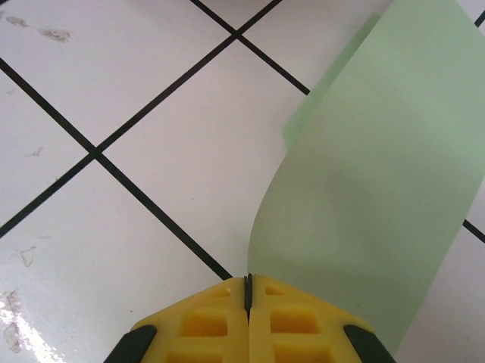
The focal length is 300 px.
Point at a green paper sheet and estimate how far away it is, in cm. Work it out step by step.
Location: (369, 196)
Opposite edges: (312, 116), (471, 202)
Size in the image = √((471 - 312)² + (202 - 116)²) = 181 px
Real size ≈ 9.4 cm
Distance from the camera = focal length · real size / size in the image = 300 · 9.4 / 181 = 15.6 cm
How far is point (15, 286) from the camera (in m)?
0.121
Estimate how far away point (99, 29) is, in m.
0.159
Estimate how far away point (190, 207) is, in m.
0.139
